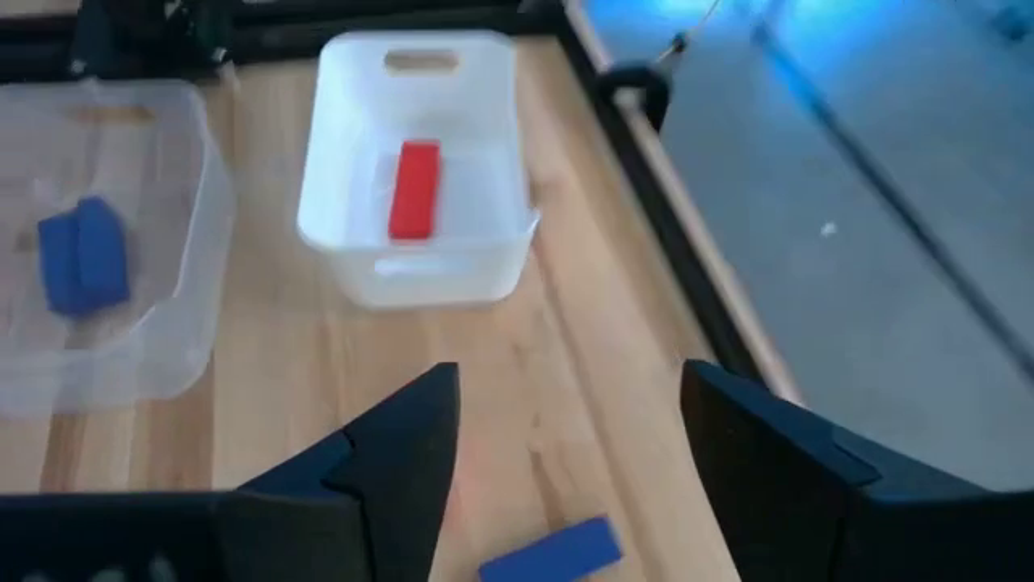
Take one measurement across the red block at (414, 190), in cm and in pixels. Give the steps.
True size ≈ 3.3 cm
Edges: (394, 188), (437, 193)
Apparent size = √((437 - 394)² + (193 - 188)²) = 43 px
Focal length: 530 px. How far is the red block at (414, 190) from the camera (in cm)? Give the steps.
Distance from the camera = focal length · true size / apparent size = 530 · 3.3 / 43 = 40.7 cm
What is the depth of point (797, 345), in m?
1.408
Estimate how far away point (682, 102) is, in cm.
192.3
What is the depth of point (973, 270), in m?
1.618
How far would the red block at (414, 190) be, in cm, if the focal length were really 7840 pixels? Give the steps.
Distance from the camera = focal length · true size / apparent size = 7840 · 3.3 / 43 = 601.7 cm
